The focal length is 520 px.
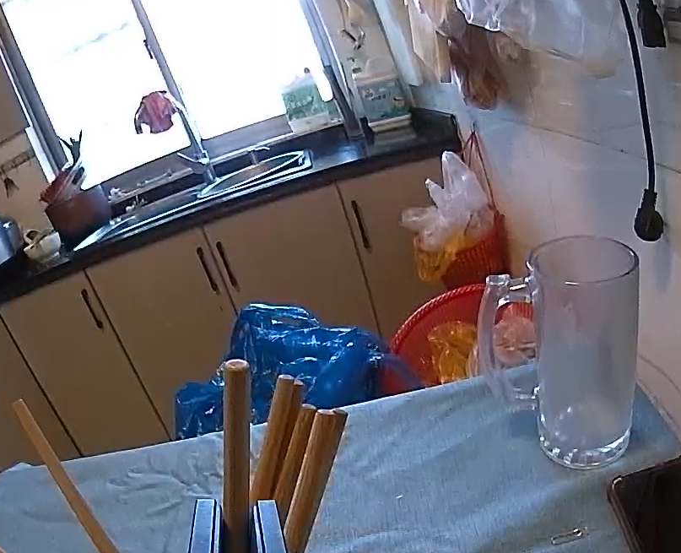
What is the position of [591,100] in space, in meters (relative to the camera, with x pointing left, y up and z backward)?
(-0.325, 0.234, -0.581)

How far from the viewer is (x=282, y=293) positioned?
1.405 m

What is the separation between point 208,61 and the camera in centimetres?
177.5

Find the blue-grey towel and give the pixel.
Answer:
[448, 540]

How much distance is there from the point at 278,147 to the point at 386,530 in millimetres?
1596

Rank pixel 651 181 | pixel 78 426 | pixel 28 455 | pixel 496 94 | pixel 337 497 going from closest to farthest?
pixel 337 497 < pixel 651 181 < pixel 496 94 < pixel 28 455 < pixel 78 426

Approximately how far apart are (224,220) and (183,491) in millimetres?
987

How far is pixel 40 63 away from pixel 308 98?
3.520 feet

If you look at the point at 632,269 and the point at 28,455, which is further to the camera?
the point at 28,455

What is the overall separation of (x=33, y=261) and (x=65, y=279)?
0.940 ft

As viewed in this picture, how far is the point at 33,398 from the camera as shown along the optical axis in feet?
4.641

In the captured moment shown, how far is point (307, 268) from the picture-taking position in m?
1.387

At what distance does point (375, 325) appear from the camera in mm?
1453

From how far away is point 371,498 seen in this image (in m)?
0.371

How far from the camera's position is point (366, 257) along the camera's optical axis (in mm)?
1387

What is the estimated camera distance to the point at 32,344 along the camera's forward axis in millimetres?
1409

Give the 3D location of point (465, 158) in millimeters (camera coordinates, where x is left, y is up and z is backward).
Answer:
(-305, 288, -1206)

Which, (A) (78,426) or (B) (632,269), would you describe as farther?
(A) (78,426)
